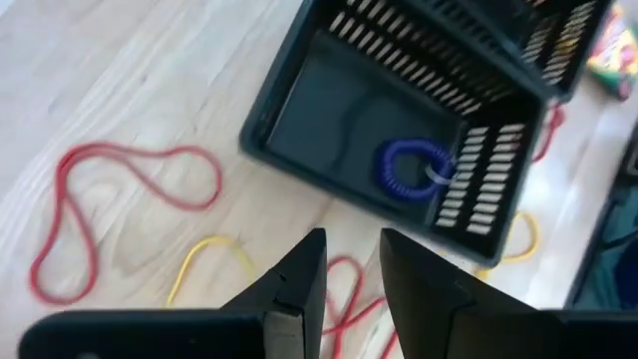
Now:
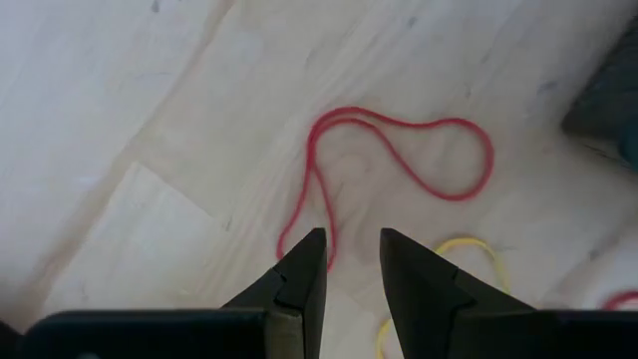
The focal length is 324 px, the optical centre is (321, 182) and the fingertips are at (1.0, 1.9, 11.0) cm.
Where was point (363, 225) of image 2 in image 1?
[120, 242]
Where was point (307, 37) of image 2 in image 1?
[47, 88]
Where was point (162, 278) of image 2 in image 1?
out of view
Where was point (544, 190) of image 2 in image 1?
[263, 194]
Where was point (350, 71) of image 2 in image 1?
[93, 115]
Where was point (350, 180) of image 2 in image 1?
[103, 204]
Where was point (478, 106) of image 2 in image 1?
[204, 138]
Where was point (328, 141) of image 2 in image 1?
[78, 173]
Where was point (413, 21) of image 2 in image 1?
[145, 78]
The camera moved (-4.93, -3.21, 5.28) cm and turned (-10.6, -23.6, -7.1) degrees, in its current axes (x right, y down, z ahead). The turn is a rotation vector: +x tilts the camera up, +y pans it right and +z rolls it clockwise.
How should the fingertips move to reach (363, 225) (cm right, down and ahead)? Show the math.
Match in image 1: (120, 242)
Lens distortion: small
With the camera's turn undone = (120, 242) rotated by (10.6, 23.6, 7.1) degrees = (274, 163)
Disparity in x = 274 - 363 = -89 px
Pixels from centre = 274 - 321 = -47 px
Depth = (focal length · move right - pixels from centre · move ahead) / disparity = (324 · (-4.93) - (-47) · 5.28) / (-89) = (-1597.32 - (-248.16)) / (-89) = -1349.16 / (-89) = 15.2 cm
Right of the camera = (x - centre x) · depth / focal length = (363 - 321) · 15.2 / 324 = 2.0 cm
Down from the camera = (y - centre y) · depth / focal length = (225 - 182) · 15.2 / 324 = 2.0 cm
Offset = (right, down, depth) - fingertips = (2.0, 2.0, 15.2) - (1.0, 1.9, 11.0) = (1.0, 0.1, 4.2) cm
Between the fingers? no
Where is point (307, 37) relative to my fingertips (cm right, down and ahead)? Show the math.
Match in image 1: (47, 88)
Lens distortion: small
With the camera's turn undone = (47, 88) rotated by (10.6, 23.6, 7.1) degrees = (228, 24)
Disparity in x = 228 - 307 = -79 px
Pixels from centre = 228 - 321 = -93 px
Depth = (focal length · move right - pixels from centre · move ahead) / disparity = (324 · (-4.93) - (-93) · 5.28) / (-79) = (-1597.32 - (-491.04)) / (-79) = -1106.28 / (-79) = 14.0 cm
Right of the camera = (x - centre x) · depth / focal length = (307 - 321) · 14.0 / 324 = -0.6 cm
Down from the camera = (y - centre y) · depth / focal length = (37 - 182) · 14.0 / 324 = -6.3 cm
Offset = (right, down, depth) - fingertips = (-0.6, -6.3, 14.0) - (1.0, 1.9, 11.0) = (-1.6, -8.2, 3.0) cm
Between the fingers? no
